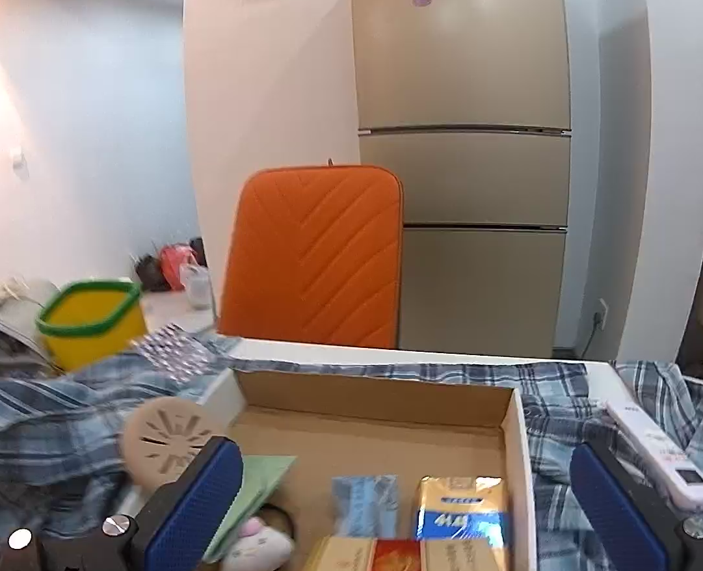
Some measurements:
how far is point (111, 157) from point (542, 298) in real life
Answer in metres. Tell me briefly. Going straight from point (542, 298) to point (111, 157) covers 2.93 m.
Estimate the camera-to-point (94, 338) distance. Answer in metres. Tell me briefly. The depth of point (94, 338) is 0.36 m.
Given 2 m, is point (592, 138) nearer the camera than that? yes
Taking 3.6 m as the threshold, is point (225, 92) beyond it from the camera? no
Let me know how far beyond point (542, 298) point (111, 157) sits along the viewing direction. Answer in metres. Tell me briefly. Taking point (542, 298) as the reference, point (111, 157) is farther away by 1.51 m.
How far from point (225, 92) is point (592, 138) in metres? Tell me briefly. A straight line from point (592, 138) to point (225, 92) would be 1.48 m long.
